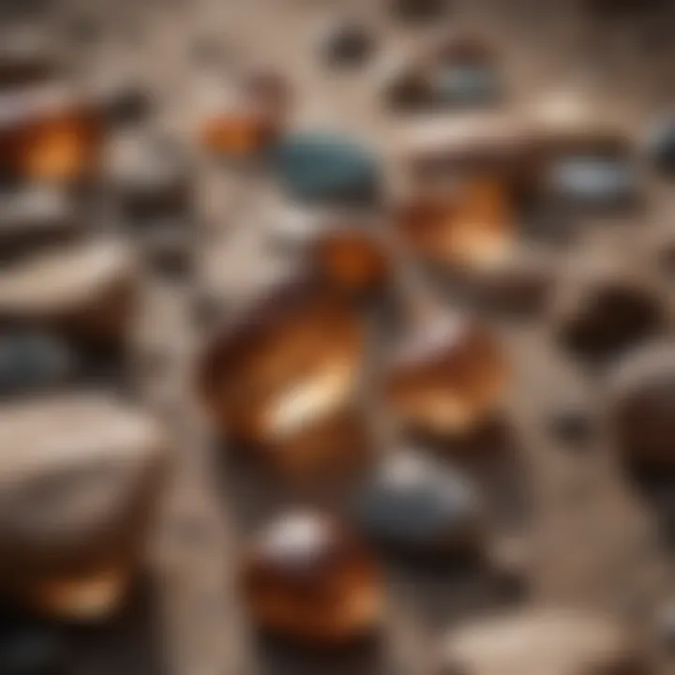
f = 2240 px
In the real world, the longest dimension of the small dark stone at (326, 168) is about 2 cm.
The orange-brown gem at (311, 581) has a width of 2 cm.
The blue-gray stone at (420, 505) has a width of 2 cm.
